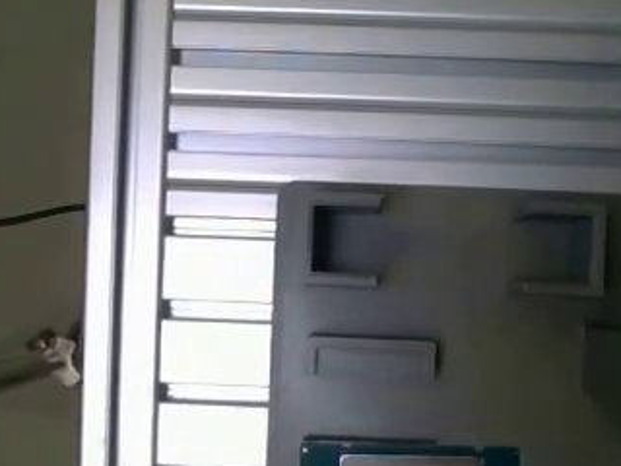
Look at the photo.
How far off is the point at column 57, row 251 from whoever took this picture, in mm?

1211 millimeters, roughly.

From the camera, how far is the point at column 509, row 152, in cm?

About 36.0 centimeters from the camera.

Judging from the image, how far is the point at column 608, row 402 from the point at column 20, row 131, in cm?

Looks like 108.8 centimeters.

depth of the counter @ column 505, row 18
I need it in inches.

The depth is 14.3 inches.

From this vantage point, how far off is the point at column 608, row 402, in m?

Estimated at 0.344 meters.

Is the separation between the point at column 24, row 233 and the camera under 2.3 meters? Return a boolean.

True

